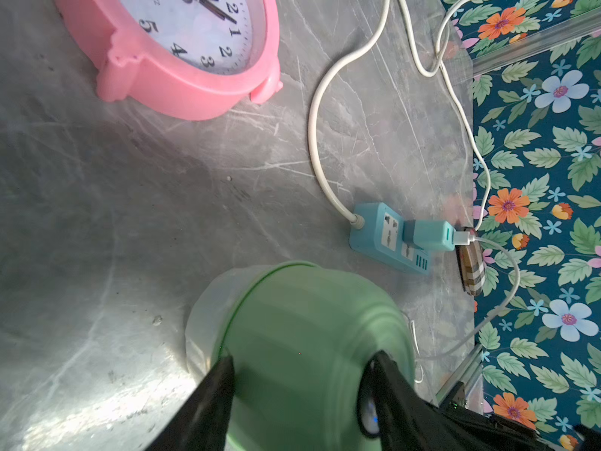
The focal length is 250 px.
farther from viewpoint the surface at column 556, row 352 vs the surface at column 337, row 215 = surface at column 556, row 352
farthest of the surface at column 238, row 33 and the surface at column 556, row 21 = surface at column 556, row 21
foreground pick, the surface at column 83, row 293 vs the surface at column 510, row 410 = surface at column 83, row 293
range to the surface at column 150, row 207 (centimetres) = 14.2
